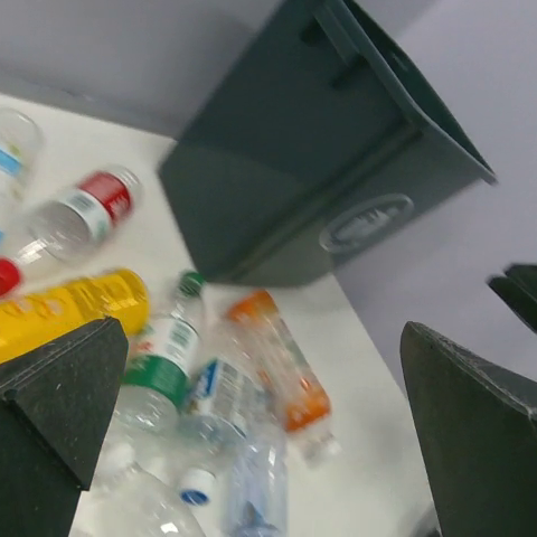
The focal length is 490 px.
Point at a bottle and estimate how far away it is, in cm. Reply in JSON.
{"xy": [66, 228], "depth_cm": 45.9}
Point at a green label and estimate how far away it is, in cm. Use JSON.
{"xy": [152, 371], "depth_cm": 42.8}
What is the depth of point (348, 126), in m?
0.50
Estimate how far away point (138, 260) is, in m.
0.58
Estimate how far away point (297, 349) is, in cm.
60.4
